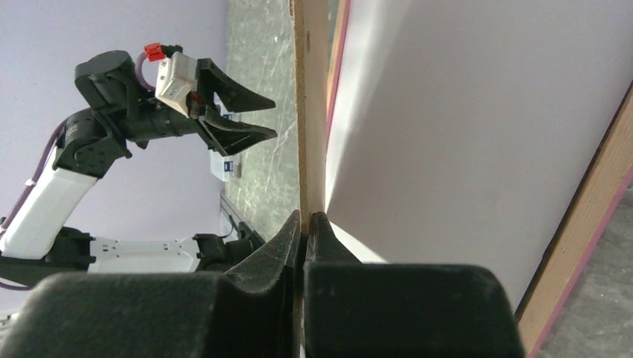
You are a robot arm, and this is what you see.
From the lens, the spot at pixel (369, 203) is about 42 cm away.
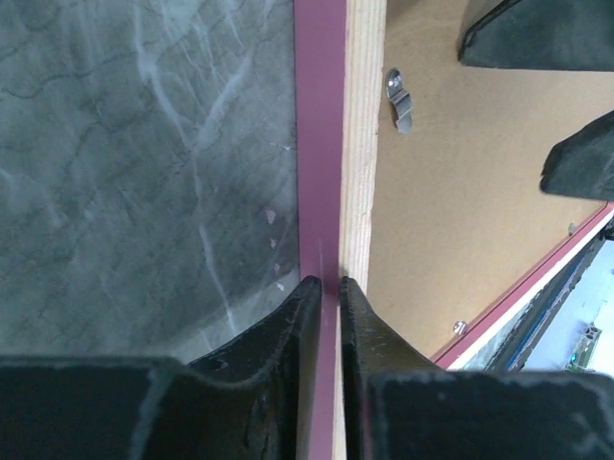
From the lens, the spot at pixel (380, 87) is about 12 cm away.
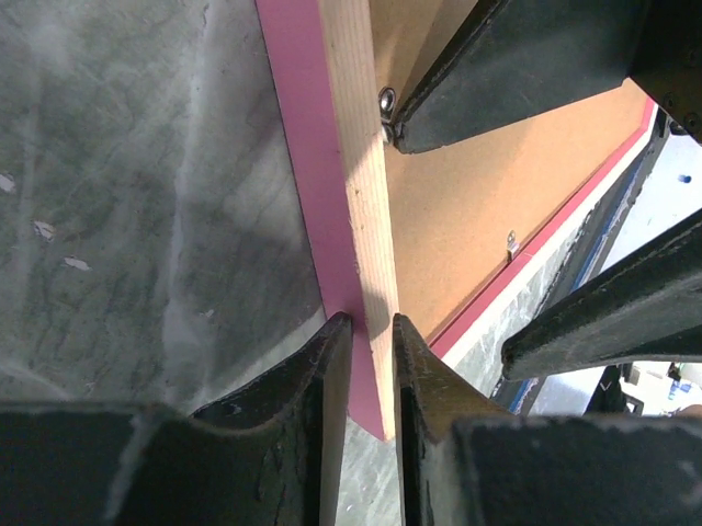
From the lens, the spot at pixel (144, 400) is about 12 cm away.
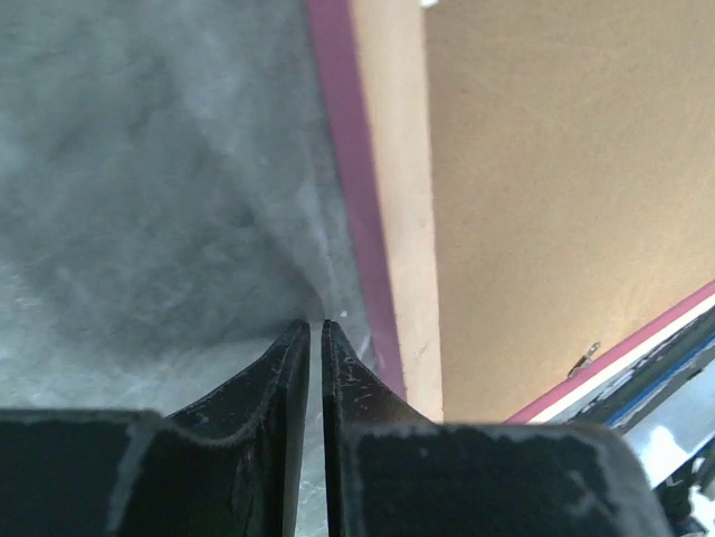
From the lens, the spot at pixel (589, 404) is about 35 cm away.
